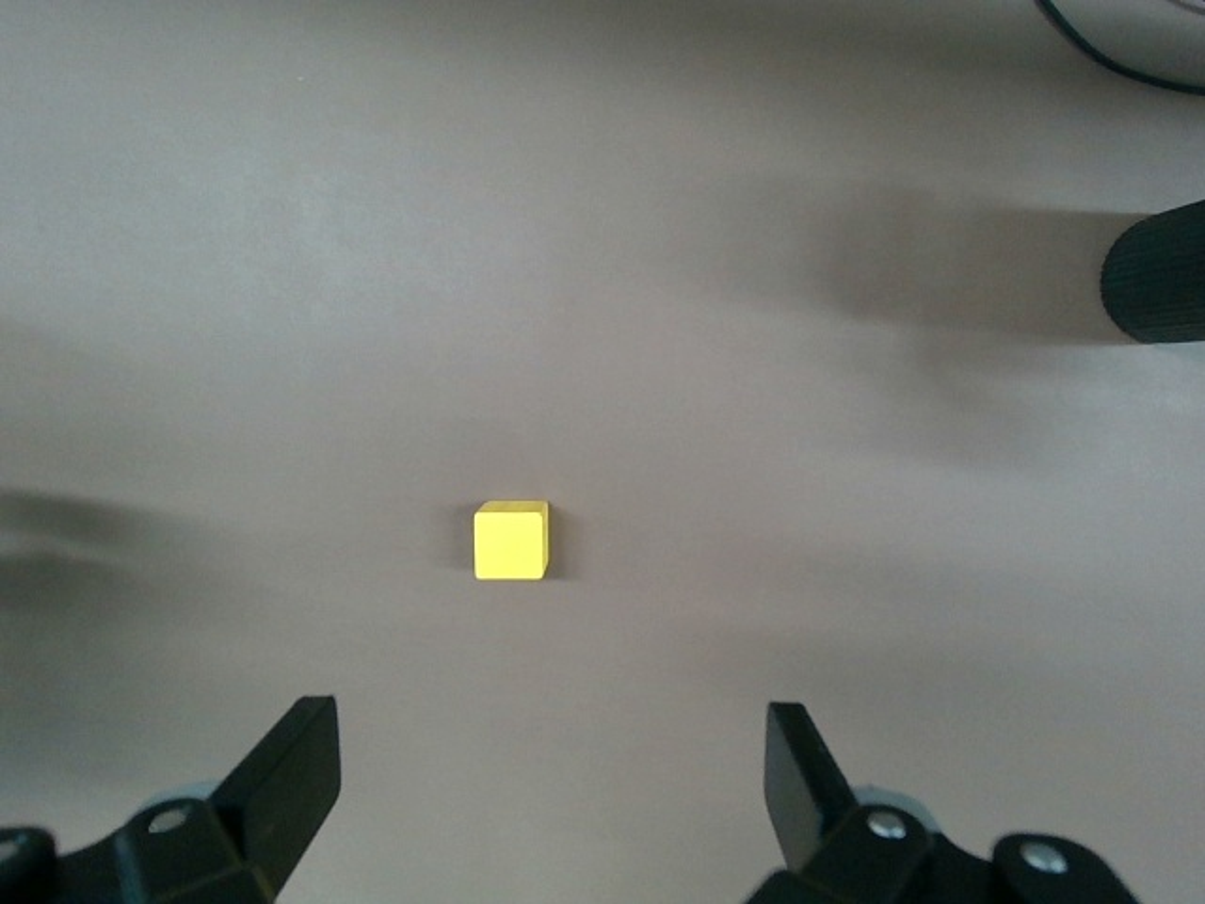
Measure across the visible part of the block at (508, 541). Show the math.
True span ≈ 5.4 cm
Endpoints: (473, 541), (548, 541)
Apparent span = 548 - 473 = 75 px
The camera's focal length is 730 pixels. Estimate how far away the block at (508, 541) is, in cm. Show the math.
Depth = focal length * true span / apparent span = 730 * 5.4 / 75 = 52.6 cm
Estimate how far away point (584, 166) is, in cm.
54.0
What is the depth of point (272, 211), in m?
0.548
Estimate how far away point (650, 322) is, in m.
0.553
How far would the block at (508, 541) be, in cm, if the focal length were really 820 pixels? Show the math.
Depth = focal length * true span / apparent span = 820 * 5.4 / 75 = 59.0 cm
